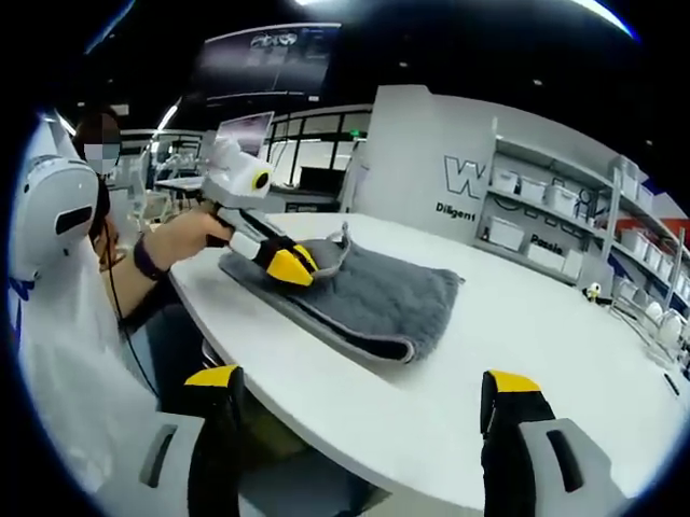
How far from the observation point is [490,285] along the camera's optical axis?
52.3 centimetres

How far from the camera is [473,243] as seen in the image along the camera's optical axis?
2162 mm

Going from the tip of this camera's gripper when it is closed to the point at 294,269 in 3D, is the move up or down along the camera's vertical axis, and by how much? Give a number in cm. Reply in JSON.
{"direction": "up", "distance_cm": 5.4}

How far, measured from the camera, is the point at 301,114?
13.724ft

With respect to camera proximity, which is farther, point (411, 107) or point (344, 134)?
point (344, 134)

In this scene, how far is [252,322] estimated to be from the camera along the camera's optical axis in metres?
0.226

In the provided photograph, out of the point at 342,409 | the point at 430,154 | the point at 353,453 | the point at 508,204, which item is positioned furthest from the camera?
the point at 430,154

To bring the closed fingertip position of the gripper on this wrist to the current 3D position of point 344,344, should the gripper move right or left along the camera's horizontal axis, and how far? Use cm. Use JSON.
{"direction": "left", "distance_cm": 2.4}

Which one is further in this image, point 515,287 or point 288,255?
point 515,287

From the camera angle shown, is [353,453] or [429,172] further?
[429,172]

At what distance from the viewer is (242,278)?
0.992 ft

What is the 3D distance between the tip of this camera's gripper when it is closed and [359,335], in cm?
9.3

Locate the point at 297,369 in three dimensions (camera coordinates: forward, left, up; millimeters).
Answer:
(179, 53, -88)

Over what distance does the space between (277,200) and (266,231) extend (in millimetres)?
2321

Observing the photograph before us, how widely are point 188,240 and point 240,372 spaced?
20.3 centimetres

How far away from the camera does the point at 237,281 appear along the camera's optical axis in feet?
0.988

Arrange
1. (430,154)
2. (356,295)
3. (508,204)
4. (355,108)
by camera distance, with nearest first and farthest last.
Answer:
(356,295) < (508,204) < (430,154) < (355,108)

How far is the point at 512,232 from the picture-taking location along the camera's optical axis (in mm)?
1991

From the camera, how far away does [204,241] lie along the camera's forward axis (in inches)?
9.26

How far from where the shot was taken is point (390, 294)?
31.2 cm

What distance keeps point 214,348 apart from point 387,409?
0.590 ft

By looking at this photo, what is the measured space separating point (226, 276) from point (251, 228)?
12.7cm

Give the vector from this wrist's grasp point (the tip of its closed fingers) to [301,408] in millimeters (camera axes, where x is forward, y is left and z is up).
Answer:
(14, 53, -48)

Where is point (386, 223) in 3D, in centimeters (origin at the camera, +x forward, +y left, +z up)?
(121.6, -15.5, 24.2)

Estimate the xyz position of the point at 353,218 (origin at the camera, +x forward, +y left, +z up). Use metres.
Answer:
(1.182, 0.025, 0.263)

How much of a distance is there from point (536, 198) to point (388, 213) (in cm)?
190.3

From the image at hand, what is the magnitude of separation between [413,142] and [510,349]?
302.8 cm
